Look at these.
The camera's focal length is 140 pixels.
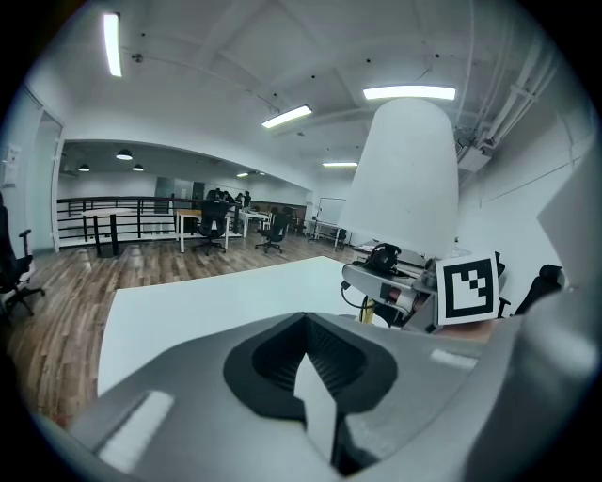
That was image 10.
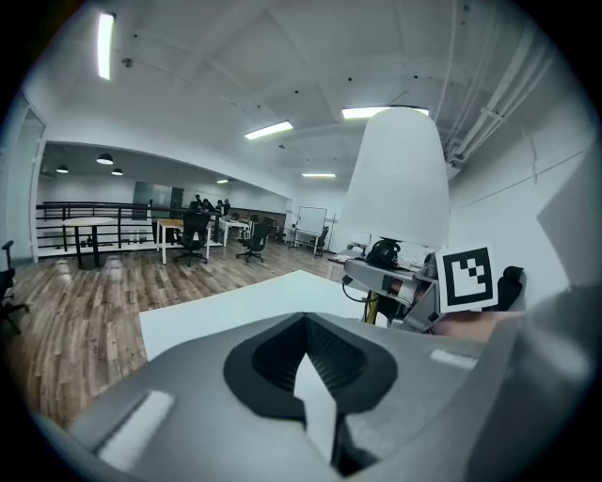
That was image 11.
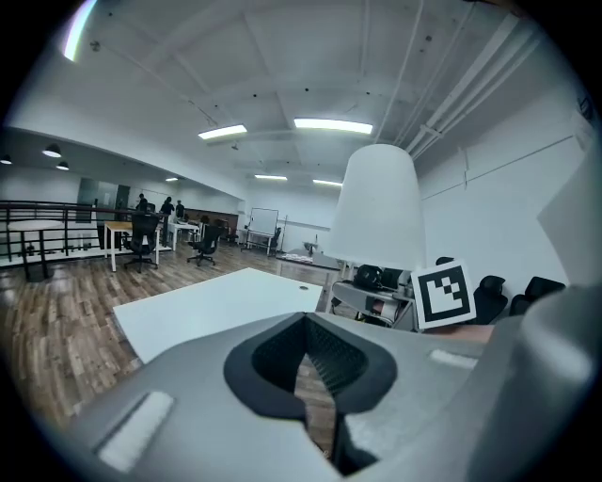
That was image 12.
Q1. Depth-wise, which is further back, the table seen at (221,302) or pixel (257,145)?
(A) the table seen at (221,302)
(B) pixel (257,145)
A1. (B) pixel (257,145)

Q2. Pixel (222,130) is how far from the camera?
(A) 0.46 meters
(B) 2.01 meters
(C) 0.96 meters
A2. (B) 2.01 meters

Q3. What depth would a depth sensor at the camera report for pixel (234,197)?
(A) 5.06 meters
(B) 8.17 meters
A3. (A) 5.06 meters

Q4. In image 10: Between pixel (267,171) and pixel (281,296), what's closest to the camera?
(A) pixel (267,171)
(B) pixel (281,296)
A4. (B) pixel (281,296)

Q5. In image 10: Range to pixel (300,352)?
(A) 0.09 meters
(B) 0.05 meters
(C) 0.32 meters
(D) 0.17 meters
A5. (A) 0.09 meters

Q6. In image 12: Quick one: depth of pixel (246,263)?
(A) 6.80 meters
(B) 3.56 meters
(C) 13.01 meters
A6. (B) 3.56 meters

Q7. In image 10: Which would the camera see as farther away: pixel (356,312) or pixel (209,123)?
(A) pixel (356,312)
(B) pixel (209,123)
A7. (B) pixel (209,123)

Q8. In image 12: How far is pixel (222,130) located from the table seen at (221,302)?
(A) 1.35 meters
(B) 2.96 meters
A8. (B) 2.96 meters

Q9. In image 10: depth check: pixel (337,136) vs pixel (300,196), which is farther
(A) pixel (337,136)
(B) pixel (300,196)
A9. (B) pixel (300,196)

